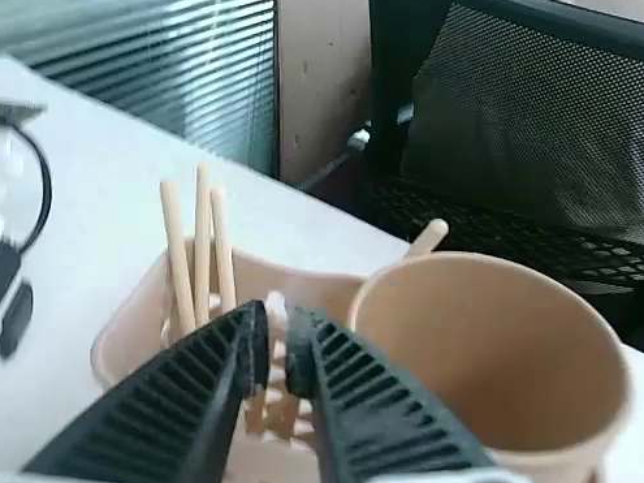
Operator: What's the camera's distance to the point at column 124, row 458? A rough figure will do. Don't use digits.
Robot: eight centimetres
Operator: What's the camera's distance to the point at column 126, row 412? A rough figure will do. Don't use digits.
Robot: nine centimetres
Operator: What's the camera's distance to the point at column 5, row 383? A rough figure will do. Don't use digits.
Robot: thirty-eight centimetres
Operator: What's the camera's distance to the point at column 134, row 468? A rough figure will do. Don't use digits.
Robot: eight centimetres
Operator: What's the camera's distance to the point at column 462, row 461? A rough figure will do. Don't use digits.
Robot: nine centimetres
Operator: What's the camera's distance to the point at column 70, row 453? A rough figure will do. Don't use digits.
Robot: eight centimetres
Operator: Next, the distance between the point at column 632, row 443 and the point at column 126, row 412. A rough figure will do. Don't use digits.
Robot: forty centimetres
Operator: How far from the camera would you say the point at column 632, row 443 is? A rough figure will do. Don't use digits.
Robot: forty-one centimetres
